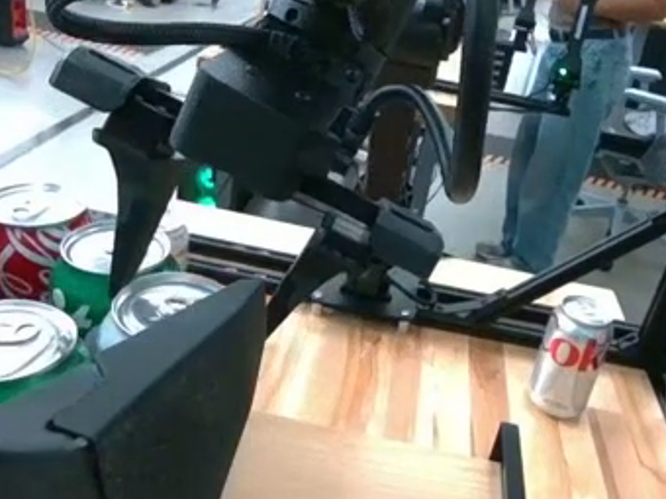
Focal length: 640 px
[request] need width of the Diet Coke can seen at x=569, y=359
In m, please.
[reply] The Diet Coke can seen at x=569, y=359: about 0.058 metres.
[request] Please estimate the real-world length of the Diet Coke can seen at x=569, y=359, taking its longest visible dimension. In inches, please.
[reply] I make the Diet Coke can seen at x=569, y=359 about 5.1 inches.
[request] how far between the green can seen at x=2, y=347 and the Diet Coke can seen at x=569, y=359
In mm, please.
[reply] They're about 517 millimetres apart.
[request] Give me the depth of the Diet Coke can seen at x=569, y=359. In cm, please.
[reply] It's about 64.3 centimetres away.
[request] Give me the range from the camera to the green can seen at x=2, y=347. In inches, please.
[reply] Approximately 10.1 inches.
